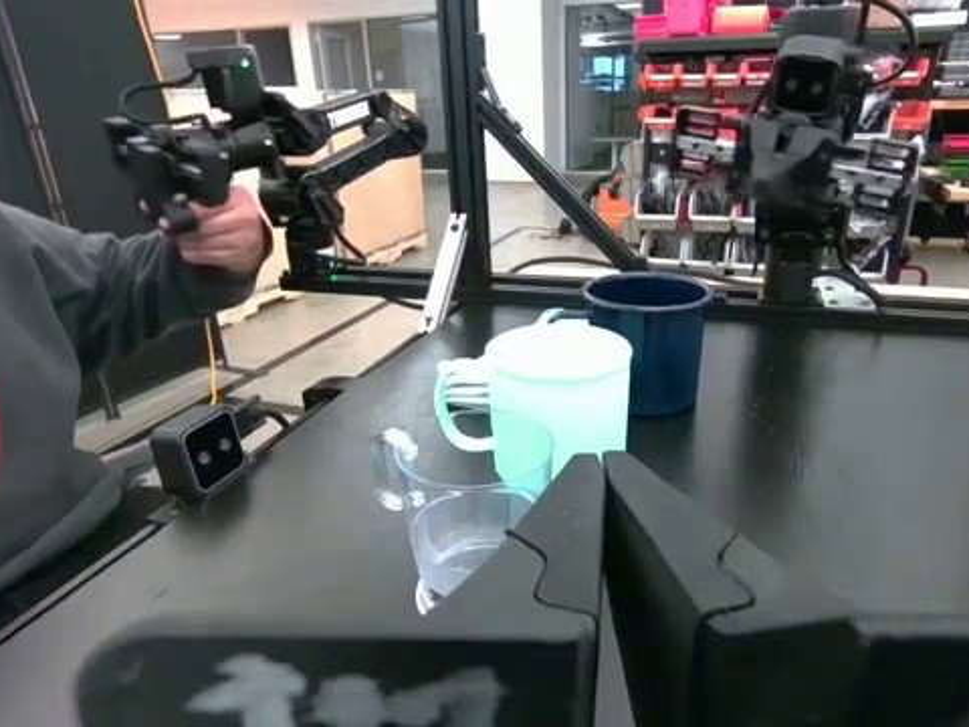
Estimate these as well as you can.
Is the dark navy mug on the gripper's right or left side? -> Right.
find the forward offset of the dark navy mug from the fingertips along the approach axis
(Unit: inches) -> 14.0 in.
